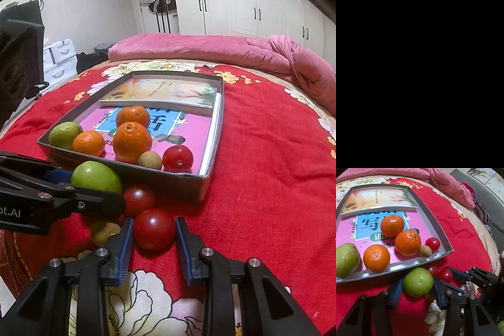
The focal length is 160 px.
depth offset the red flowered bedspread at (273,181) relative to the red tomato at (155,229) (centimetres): 4.2
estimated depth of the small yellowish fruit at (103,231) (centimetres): 10.9
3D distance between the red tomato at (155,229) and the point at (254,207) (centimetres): 8.9
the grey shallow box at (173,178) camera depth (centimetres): 11.8
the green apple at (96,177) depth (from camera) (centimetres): 11.6
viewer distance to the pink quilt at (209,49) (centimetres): 52.8
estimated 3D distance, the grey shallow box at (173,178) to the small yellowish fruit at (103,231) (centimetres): 6.9
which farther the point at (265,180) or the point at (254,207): point at (265,180)
